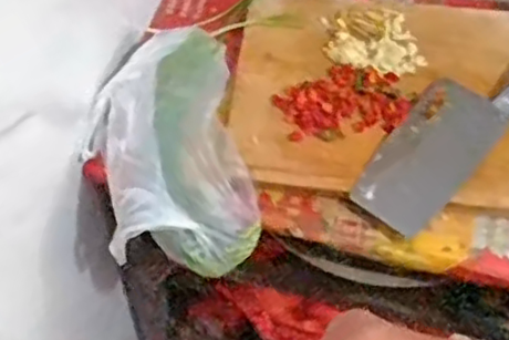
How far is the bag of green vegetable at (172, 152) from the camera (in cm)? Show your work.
Edge pixels: (160, 32), (214, 277)
Actual size ≈ 27.9 cm
Apparent size = √((214 - 160)² + (277 - 32)²) = 251 px
Focal length ≈ 720 px
Depth = focal length × actual size / apparent size = 720 × 27.9 / 251 = 80.0 cm
